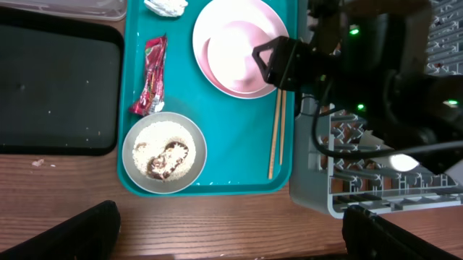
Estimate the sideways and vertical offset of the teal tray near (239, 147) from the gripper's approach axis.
12 mm to the right, 144 mm down
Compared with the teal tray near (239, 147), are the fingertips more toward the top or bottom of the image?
bottom
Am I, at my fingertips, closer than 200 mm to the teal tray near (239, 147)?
nope
